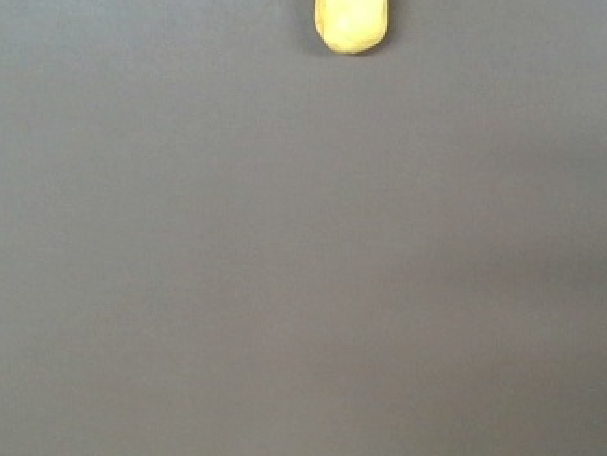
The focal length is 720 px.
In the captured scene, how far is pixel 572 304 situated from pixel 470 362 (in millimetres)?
106

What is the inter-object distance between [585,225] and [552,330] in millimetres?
102

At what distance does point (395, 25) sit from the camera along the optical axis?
1.946ft

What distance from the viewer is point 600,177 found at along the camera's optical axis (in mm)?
600

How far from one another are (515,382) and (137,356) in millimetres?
356

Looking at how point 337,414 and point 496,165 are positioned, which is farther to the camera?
point 337,414

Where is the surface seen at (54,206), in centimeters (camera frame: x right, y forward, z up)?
(-22.3, 66.6, 1.9)

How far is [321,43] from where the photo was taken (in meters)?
0.604

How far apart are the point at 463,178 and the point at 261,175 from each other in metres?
0.176

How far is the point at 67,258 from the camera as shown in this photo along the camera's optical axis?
0.676 meters

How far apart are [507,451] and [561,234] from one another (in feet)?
0.712

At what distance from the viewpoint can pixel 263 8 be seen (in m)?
0.603

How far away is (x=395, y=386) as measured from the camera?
2.190ft

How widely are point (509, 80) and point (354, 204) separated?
16.9 cm

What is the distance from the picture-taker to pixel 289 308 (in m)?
0.661

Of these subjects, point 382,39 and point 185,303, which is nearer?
point 382,39

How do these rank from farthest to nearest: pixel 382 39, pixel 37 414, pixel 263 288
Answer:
pixel 37 414
pixel 263 288
pixel 382 39

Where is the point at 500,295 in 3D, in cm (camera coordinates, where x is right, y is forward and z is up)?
(17.9, 63.6, -6.1)

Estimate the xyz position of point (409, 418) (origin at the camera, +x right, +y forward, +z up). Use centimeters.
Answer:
(10.2, 67.3, -18.0)

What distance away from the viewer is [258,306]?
0.665 meters

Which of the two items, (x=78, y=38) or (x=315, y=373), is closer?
(x=78, y=38)

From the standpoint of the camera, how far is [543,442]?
66.3cm

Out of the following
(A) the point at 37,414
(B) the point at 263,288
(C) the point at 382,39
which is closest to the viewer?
(C) the point at 382,39
